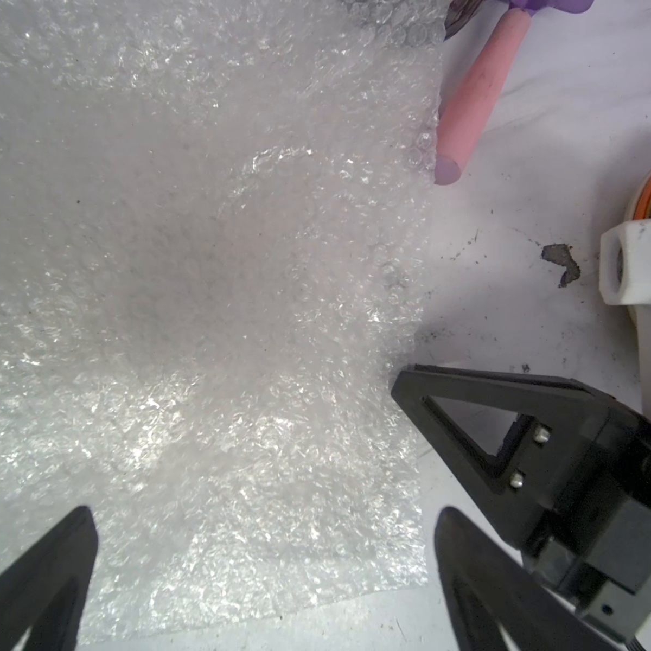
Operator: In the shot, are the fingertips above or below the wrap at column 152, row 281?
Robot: below
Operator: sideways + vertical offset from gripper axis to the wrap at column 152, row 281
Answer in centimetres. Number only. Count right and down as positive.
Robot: [-5.7, -2.6]
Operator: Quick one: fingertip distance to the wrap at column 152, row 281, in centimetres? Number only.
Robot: 11.6
